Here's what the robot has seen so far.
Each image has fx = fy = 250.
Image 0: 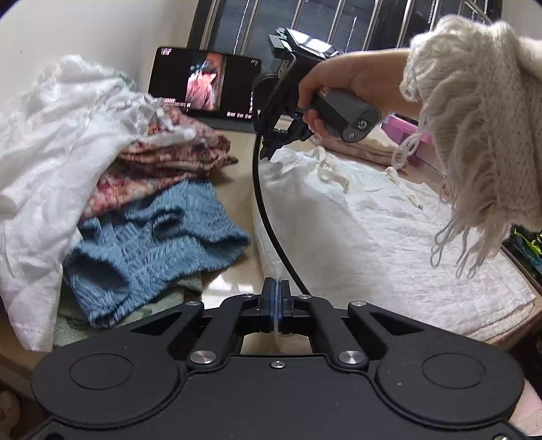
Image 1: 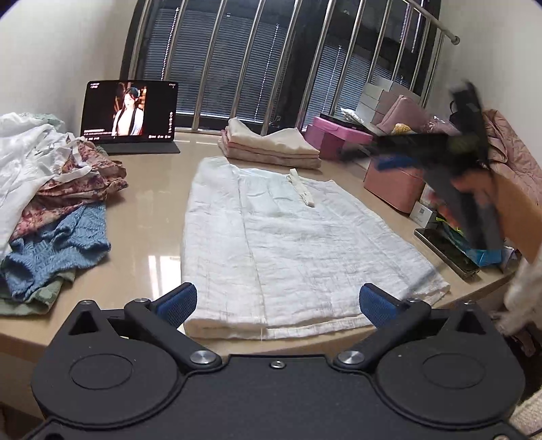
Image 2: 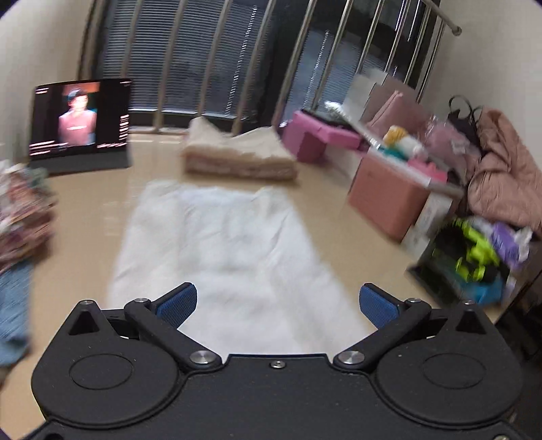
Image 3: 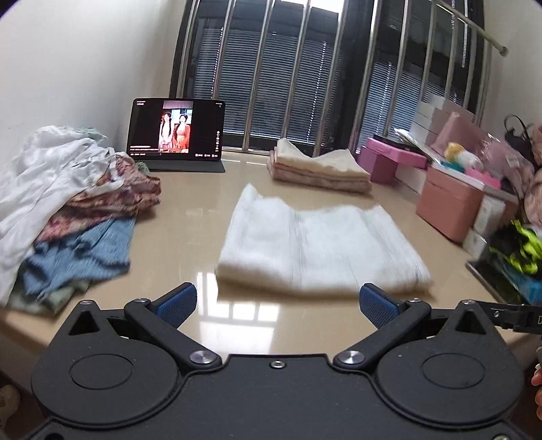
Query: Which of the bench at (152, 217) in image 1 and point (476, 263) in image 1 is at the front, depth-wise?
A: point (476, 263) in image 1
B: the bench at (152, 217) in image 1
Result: B
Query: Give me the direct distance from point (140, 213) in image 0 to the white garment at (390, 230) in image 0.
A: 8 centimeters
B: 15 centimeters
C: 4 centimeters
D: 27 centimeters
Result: D
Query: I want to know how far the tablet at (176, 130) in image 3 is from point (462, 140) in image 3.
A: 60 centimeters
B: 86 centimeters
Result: B
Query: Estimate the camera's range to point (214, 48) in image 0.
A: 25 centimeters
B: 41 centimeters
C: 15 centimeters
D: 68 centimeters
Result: D
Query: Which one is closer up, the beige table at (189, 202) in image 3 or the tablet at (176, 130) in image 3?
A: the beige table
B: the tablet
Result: A
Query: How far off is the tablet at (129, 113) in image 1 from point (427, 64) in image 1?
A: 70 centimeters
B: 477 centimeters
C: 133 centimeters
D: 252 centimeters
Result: C
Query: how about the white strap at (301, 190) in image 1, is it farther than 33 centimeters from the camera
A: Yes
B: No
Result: A
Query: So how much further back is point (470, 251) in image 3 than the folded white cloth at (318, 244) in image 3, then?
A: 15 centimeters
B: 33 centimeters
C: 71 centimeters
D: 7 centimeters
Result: D
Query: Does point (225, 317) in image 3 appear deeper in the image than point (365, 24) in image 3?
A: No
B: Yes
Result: A
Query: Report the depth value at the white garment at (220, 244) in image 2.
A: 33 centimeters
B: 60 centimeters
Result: A
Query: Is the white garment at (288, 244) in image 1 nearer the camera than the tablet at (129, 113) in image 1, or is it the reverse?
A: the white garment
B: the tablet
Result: A
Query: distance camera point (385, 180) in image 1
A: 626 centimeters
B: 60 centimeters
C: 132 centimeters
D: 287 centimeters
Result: B
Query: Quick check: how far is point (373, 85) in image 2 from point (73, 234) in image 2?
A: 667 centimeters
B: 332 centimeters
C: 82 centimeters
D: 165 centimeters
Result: C
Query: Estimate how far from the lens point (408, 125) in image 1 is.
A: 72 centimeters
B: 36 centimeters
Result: A
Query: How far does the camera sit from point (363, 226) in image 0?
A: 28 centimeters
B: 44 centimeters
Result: A
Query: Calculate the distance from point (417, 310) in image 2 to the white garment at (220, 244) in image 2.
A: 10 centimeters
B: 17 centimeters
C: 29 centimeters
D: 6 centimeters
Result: C
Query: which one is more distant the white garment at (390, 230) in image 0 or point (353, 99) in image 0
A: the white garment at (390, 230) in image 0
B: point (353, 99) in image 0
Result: A
